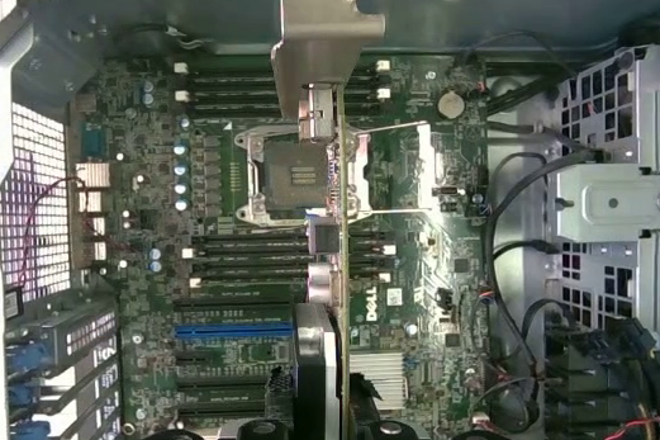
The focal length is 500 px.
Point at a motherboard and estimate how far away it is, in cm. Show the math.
Position in the image: (207, 250)
Edges: (93, 247), (480, 247)
Span in the image = 480 − 93 = 387 px
Physical span ≈ 29.2 cm
Distance = focal length × physical span / span in the image = 500 × 29.2 / 387 = 37.7 cm
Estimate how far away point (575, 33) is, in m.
0.35
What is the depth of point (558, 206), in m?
0.31
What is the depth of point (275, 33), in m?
0.34
